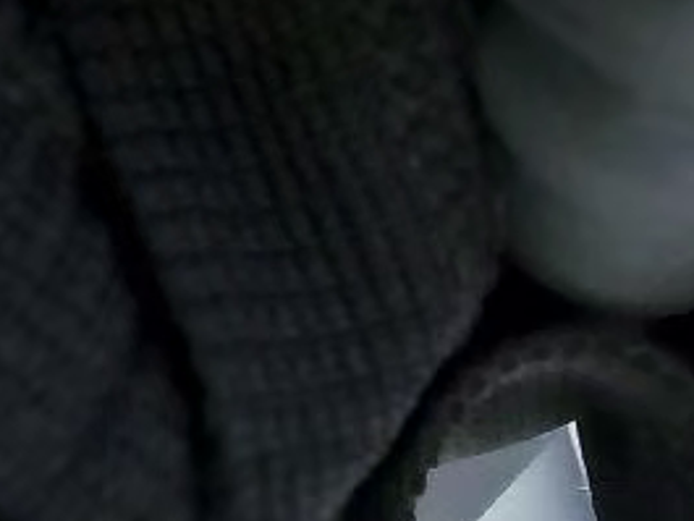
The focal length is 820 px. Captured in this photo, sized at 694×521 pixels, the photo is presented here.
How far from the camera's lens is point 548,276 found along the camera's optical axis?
0.067 m

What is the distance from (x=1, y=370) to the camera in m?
0.050

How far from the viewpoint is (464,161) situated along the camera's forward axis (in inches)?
2.36

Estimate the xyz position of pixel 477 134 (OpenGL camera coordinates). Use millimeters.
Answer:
(10, 9, -60)

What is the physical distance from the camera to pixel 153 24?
0.054 m

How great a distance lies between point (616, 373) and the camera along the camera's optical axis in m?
0.074

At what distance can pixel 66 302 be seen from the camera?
5.2 cm

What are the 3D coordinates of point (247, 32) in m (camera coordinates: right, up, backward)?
(-0.007, 0.016, -0.056)

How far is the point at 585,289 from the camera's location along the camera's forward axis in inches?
2.62

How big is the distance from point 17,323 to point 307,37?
0.028 metres

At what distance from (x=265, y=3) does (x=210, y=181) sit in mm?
13

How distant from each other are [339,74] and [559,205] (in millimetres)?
19

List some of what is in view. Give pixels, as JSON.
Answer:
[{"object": "black knit", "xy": [90, 257]}]

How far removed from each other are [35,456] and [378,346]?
25 mm

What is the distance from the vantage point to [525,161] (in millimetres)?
60
